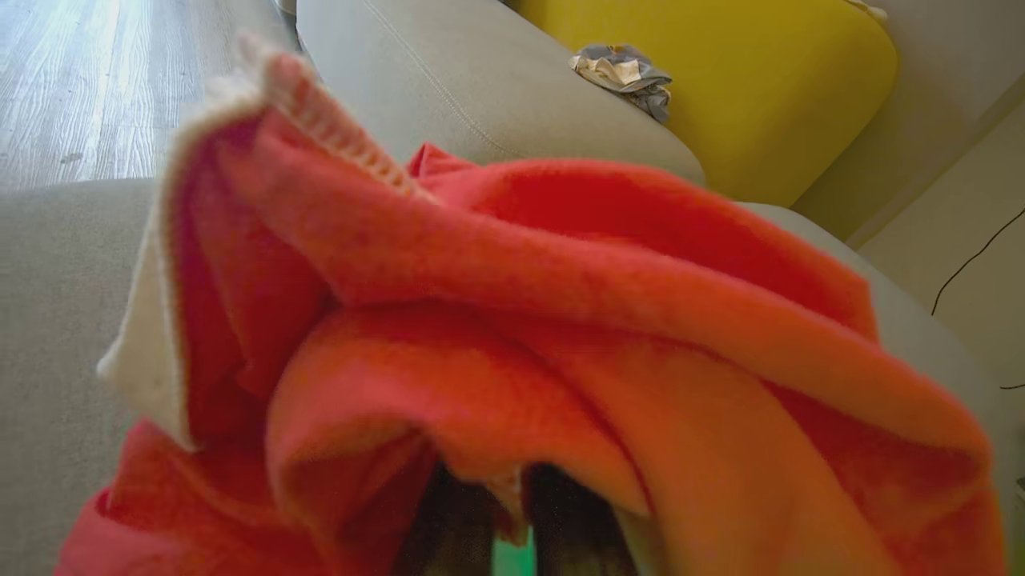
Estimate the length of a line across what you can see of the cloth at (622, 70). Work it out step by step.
Actual size: about 18.7 cm
Edge pixels: (584, 48), (669, 98)
Apparent size = sqrt((669 - 584)^2 + (98 - 48)^2) = 99 px
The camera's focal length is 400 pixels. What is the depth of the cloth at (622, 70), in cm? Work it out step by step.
Distance from the camera = focal length * actual size / apparent size = 400 * 18.7 / 99 = 75.6 cm
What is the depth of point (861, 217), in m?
0.838
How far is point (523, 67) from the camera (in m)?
0.683
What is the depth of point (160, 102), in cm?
84.9
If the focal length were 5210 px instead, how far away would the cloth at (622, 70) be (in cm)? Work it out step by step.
Distance from the camera = focal length * actual size / apparent size = 5210 * 18.7 / 99 = 984.1 cm
